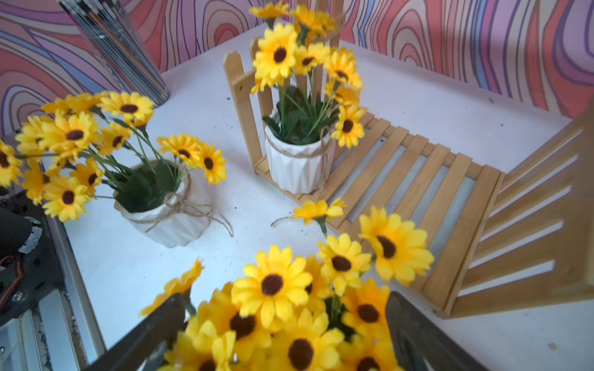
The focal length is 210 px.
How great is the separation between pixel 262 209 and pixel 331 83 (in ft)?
0.602

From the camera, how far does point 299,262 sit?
121 millimetres

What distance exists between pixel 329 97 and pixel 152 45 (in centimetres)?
58.9

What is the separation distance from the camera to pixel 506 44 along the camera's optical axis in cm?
40.0

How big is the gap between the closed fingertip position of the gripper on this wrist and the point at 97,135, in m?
0.186

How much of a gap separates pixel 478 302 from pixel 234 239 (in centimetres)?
25.8

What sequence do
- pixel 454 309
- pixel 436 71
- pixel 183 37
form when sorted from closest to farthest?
pixel 454 309, pixel 436 71, pixel 183 37

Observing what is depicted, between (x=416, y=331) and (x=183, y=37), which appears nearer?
(x=416, y=331)

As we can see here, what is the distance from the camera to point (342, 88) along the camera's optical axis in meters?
0.181

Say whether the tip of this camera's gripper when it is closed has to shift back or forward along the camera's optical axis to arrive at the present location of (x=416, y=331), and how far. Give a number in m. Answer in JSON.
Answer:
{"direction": "back", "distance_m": 0.019}

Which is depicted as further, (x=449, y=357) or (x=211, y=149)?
(x=211, y=149)

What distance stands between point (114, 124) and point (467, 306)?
362mm

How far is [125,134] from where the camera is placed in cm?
19.2

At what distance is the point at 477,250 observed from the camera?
0.748 feet

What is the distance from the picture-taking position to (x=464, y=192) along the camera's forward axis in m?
0.290

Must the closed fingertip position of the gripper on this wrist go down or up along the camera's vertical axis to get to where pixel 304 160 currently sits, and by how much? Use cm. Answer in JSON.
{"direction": "up", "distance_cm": 7.6}

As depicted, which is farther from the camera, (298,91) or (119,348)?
(298,91)

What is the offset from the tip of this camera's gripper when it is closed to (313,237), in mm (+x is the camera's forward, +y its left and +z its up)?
(180, -35, -14)

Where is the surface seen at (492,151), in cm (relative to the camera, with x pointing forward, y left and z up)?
(33.7, -33.3, 5.0)

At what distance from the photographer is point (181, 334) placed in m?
0.085

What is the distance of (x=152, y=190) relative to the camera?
0.756 ft

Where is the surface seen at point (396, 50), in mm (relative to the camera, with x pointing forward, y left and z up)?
(535, -283, 322)

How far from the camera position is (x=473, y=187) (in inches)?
10.99

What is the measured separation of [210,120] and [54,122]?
272 millimetres

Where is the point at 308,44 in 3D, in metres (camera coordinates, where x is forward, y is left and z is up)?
(0.198, -0.021, 0.126)

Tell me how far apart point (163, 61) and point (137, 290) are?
567 millimetres

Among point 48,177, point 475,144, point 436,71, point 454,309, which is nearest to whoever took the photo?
point 48,177
